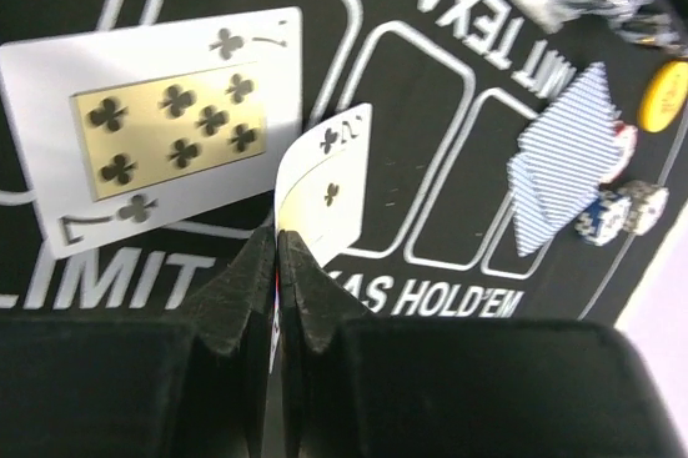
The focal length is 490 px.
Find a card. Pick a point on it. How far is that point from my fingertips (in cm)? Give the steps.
Where the fingertips would meet: at (276, 238), depth ≈ 14.9 cm
Card: at (147, 127), depth ≈ 14.4 cm
Forward = object depth − fingertip depth = 14.4 − 14.9 = -0.5 cm
Right of the fingertips ≈ -3.7 cm
Down from the fingertips ≈ -3.3 cm
Total distance = √(forward² + right² + down²) = √((-0.5)² + (-3.7)² + (-3.3)²) = 5.0 cm
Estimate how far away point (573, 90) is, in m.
0.26
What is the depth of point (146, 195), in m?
0.15
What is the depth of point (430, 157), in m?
0.22
